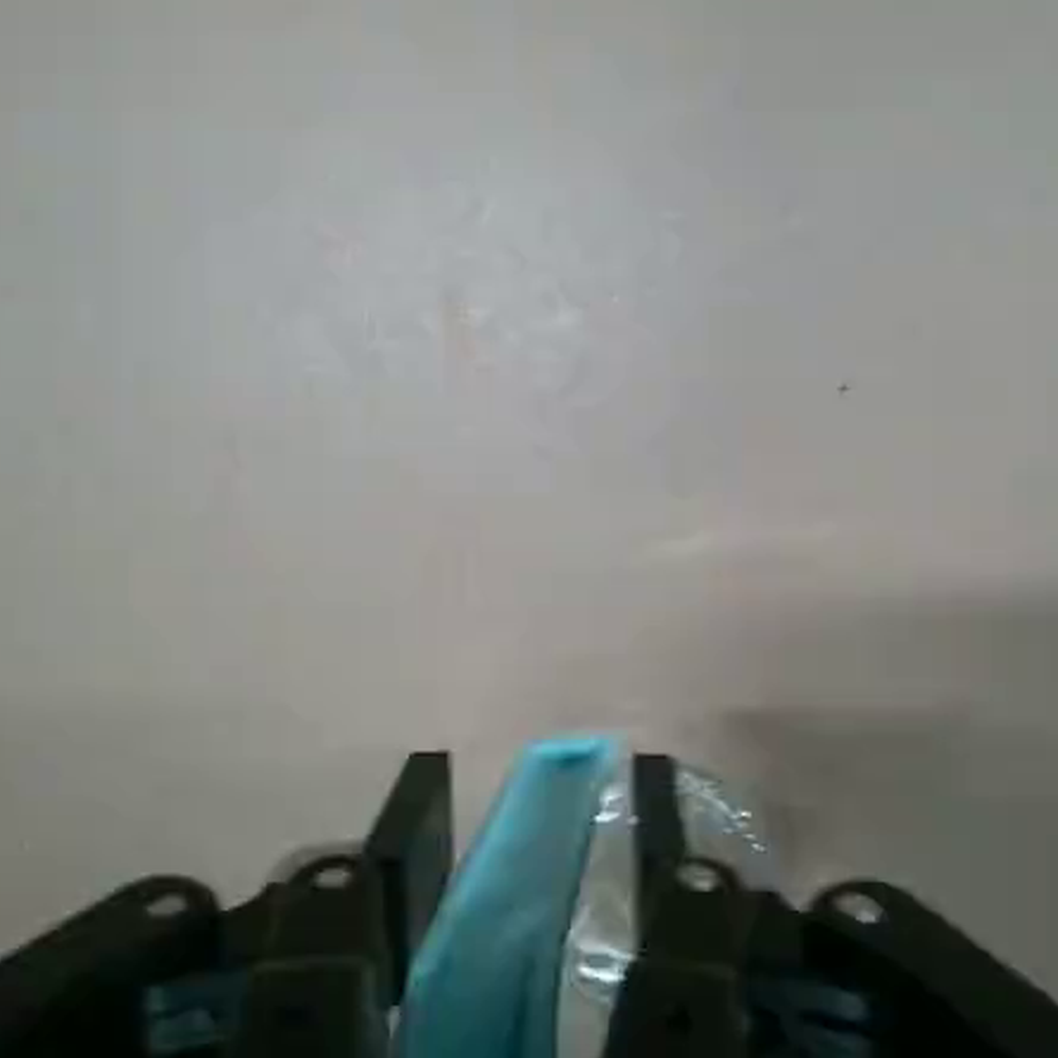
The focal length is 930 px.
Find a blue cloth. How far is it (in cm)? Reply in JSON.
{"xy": [481, 992], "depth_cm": 12.6}
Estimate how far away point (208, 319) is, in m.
0.273
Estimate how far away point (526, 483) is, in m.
0.258
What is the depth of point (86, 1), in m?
0.274
